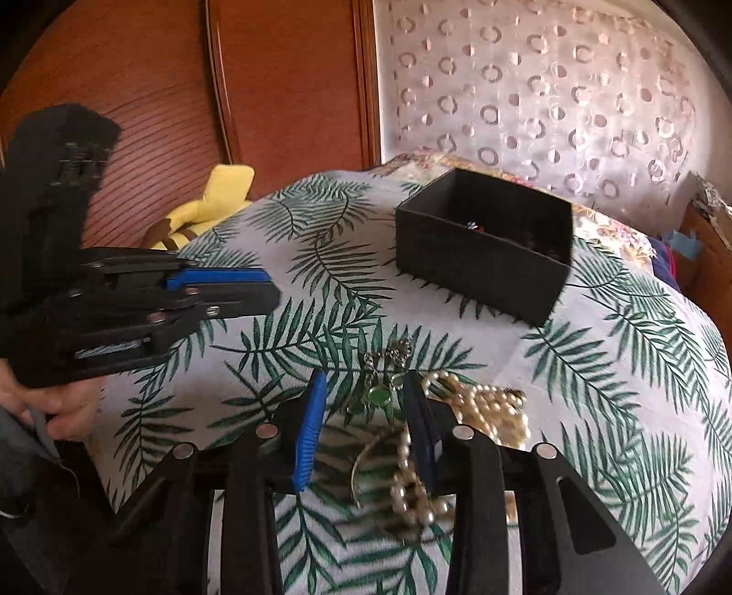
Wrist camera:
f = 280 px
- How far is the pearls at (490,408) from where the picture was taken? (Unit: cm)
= 12.8
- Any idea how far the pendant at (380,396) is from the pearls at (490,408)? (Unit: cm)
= 6.1
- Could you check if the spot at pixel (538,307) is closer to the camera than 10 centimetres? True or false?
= False
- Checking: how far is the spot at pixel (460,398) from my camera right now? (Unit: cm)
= 13.8
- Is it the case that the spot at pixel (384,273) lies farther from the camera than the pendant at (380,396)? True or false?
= True
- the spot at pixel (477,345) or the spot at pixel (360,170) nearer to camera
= spot at pixel (477,345)
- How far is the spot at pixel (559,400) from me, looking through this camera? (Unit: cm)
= 13.5
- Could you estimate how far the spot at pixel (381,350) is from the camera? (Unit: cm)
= 17.6
